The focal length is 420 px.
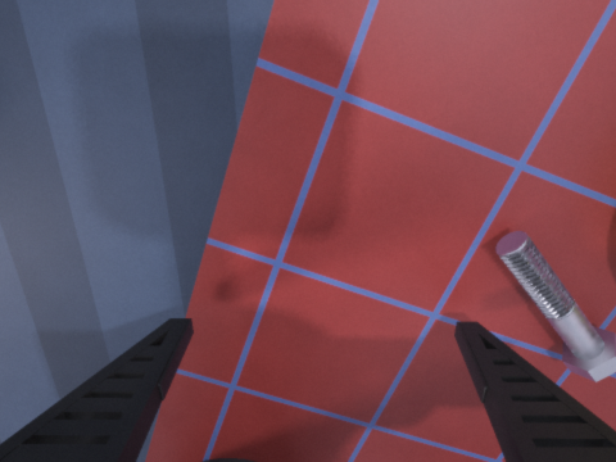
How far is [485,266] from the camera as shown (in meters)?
0.10

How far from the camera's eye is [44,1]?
0.286ft

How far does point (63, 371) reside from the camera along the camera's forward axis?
0.13 m

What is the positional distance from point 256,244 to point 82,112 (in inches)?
1.88

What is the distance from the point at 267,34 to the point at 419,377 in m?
0.10

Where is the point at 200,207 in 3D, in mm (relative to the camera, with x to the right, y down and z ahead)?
(-25, -6, 103)

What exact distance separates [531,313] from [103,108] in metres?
0.12

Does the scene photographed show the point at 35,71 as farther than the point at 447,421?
No

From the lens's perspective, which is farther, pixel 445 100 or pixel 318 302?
pixel 318 302

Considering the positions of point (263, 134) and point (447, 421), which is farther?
point (447, 421)

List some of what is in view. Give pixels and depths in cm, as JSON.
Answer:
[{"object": "bolt", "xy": [561, 311], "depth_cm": 9.6}]

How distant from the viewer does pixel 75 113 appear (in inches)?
3.78

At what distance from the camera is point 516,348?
0.11m

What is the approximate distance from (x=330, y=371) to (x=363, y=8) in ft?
0.30

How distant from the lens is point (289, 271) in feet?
0.35

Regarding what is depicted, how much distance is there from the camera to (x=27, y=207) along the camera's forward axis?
10.6 centimetres

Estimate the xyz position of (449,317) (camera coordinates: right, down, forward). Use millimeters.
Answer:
(38, 23, 111)

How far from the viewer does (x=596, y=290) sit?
0.10 m
